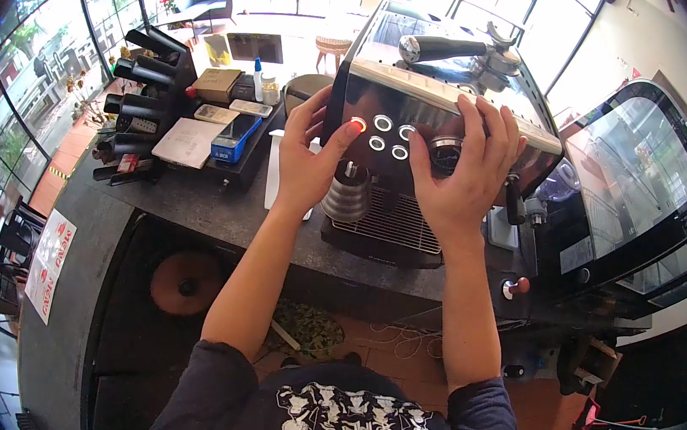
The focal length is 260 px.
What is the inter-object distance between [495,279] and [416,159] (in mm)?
613

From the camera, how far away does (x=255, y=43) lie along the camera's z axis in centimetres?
67.2

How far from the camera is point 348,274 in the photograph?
636 millimetres

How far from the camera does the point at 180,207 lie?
2.173 feet

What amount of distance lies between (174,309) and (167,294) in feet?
0.20

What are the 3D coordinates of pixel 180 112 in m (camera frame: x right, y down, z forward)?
(-0.523, -0.331, 0.662)

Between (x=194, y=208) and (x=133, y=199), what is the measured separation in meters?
0.25

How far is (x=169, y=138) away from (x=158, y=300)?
532 millimetres

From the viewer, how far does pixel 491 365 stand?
273 mm

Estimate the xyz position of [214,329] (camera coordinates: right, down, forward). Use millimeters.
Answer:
(-177, 155, 299)

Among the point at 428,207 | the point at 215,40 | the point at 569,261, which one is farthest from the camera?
the point at 215,40

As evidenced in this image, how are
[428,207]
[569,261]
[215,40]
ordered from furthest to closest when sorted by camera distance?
1. [215,40]
2. [569,261]
3. [428,207]

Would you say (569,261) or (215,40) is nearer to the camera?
(569,261)

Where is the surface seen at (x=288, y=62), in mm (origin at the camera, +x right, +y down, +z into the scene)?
(-190, -528, 769)

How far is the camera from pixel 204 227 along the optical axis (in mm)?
651

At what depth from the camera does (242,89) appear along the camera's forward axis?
0.71 m

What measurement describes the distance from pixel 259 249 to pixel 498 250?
0.72 metres

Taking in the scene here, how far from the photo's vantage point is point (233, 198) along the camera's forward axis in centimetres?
67.6

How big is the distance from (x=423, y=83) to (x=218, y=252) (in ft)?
2.44

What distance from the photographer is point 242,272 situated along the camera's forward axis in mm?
304

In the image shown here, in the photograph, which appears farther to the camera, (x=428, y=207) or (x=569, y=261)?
(x=569, y=261)

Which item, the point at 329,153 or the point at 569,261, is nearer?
the point at 329,153

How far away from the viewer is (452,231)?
252mm
